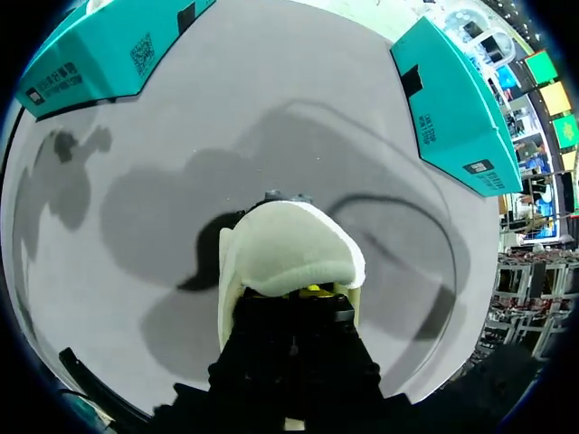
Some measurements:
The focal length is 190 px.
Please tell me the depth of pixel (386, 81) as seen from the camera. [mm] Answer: approx. 251 mm
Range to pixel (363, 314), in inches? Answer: approx. 7.5 in
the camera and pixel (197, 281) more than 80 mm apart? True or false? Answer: true
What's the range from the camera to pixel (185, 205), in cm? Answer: approx. 15.3 cm
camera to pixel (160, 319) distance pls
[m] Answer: approx. 0.130 m
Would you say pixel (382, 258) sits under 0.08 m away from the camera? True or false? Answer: false
